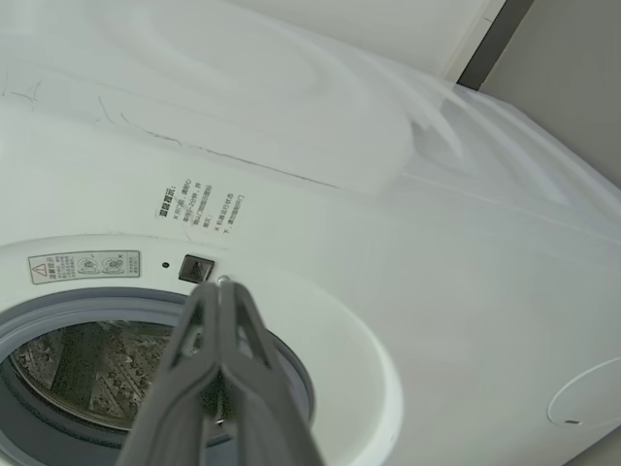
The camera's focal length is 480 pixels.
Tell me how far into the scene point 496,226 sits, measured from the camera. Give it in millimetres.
Depth: 354 millimetres.
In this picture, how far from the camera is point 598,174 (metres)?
Approximately 0.66 metres.
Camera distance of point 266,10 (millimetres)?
795 millimetres from the camera.
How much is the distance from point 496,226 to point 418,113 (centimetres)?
The distance is about 24 centimetres.
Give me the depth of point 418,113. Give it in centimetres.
Estimated at 56 centimetres.
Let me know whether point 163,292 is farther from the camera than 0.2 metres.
yep
